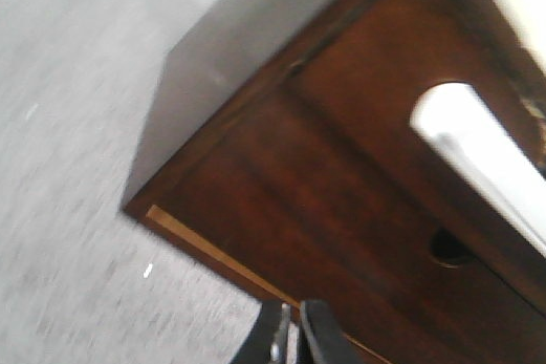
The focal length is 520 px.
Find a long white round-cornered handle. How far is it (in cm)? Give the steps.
Position in the image: (451, 116)
Endpoints: (501, 213), (540, 174)
Span in pixels = √((540 − 501)² + (213 − 174)²) = 55 px
True span ≈ 3.0 cm
Depth = focal length × true span / span in pixels = 520 × 3.0 / 55 = 28.4 cm
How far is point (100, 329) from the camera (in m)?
0.23
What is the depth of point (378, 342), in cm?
36.2
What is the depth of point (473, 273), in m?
0.33
